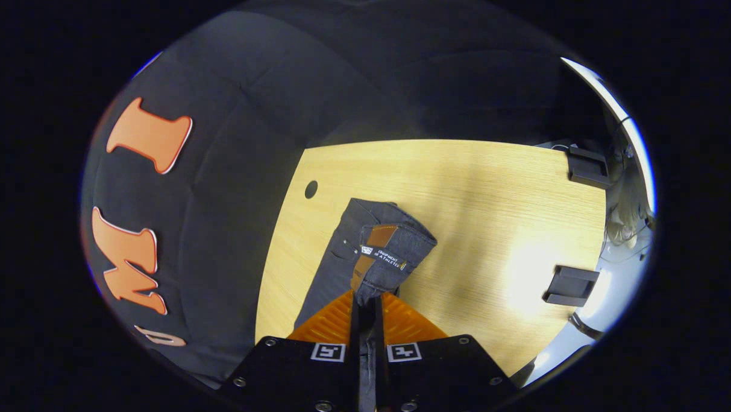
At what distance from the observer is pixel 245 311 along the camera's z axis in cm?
54.7

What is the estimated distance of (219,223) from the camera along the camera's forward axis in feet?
1.44

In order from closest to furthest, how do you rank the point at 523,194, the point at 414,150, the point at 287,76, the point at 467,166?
the point at 523,194
the point at 467,166
the point at 414,150
the point at 287,76

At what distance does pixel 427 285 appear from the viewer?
0.816 ft

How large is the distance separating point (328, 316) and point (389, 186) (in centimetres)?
29.1

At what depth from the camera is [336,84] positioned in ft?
1.90

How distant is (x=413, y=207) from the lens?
0.31 m

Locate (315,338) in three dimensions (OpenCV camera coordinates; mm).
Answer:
(-25, 75, 73)

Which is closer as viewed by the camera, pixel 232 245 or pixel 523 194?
pixel 523 194

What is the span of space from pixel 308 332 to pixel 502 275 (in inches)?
9.32

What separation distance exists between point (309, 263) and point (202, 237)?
33.8 cm

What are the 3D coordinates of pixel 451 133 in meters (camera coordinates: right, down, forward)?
(0.410, -0.396, 0.808)

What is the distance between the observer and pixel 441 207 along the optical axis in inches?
10.98

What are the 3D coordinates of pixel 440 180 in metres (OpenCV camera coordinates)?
(0.121, -0.048, 0.295)

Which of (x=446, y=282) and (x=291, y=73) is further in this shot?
(x=291, y=73)

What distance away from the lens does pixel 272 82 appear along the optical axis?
41.8 cm

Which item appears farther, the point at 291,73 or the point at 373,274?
the point at 291,73

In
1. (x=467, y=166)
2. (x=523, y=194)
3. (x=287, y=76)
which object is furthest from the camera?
(x=287, y=76)

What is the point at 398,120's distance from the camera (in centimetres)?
75.3

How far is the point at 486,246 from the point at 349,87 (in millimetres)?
710

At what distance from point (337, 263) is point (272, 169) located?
0.39 metres

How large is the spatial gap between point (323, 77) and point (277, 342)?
774 millimetres

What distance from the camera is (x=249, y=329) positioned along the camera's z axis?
56.1 cm
